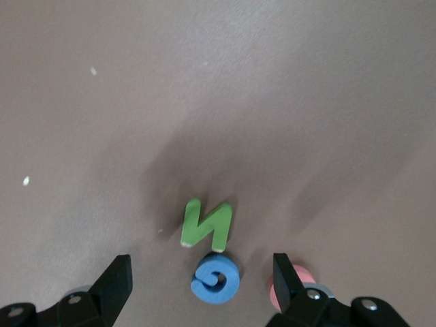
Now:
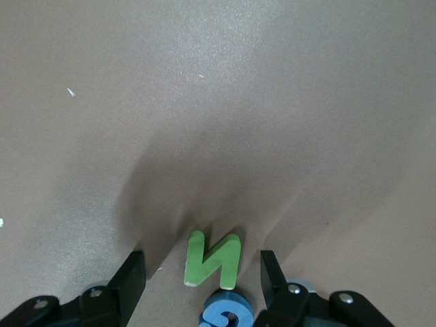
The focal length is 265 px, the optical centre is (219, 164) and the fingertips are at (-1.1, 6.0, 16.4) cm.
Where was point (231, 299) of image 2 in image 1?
[221, 261]
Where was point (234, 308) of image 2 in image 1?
[223, 269]
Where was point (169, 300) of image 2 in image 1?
[166, 259]
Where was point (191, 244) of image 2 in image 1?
[188, 209]
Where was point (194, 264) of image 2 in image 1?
[190, 226]
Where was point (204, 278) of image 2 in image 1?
[198, 239]
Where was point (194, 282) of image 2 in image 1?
[189, 243]
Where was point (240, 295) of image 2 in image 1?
[229, 258]
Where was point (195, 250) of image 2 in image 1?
[191, 214]
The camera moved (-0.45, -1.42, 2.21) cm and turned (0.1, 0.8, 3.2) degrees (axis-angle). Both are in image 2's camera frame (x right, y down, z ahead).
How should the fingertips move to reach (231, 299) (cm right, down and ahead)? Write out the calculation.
Same point in image 1: (221, 261)
Lens distortion: small
With the camera's turn undone = (221, 261) rotated by (-0.1, -0.8, -3.2) degrees = (223, 261)
Shift in y = 261 - 299 = -38 px
Pixels from centre = 261 - 164 = 97 px
Depth = (focal length · move down - pixels from centre · move ahead) / shift = (265 · (-1.42) - 97 · 2.21) / (-38) = (-376.3 - 214.37) / (-38) = -590.67 / (-38) = 15.5 cm
Right of the camera = (x - centre x) · depth / focal length = (231 - 219) · 15.5 / 265 = 0.7 cm
Down from the camera = (y - centre y) · depth / focal length = (299 - 164) · 15.5 / 265 = 7.9 cm
From the fingertips = (right, down, depth) - fingertips = (0.7, 7.9, 15.5) - (-1.1, 6.0, 16.4) = (1.8, 1.9, -0.9) cm
Is that point where the fingertips would close? no
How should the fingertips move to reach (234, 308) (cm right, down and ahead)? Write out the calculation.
Same point in image 1: (223, 269)
Lens distortion: small
With the camera's turn undone = (223, 269) rotated by (-0.1, -0.8, -3.2) degrees = (225, 269)
Shift in y = 269 - 308 = -39 px
Pixels from centre = 269 - 164 = 105 px
Depth = (focal length · move down - pixels from centre · move ahead) / shift = (265 · (-1.42) - 105 · 2.21) / (-39) = (-376.3 - 232.05) / (-39) = -608.35 / (-39) = 15.6 cm
Right of the camera = (x - centre x) · depth / focal length = (234 - 219) · 15.6 / 265 = 0.9 cm
Down from the camera = (y - centre y) · depth / focal length = (308 - 164) · 15.6 / 265 = 8.5 cm
From the fingertips = (right, down, depth) - fingertips = (0.9, 8.5, 15.6) - (-1.1, 6.0, 16.4) = (2.0, 2.5, -0.8) cm
Is that point where the fingertips would close? no
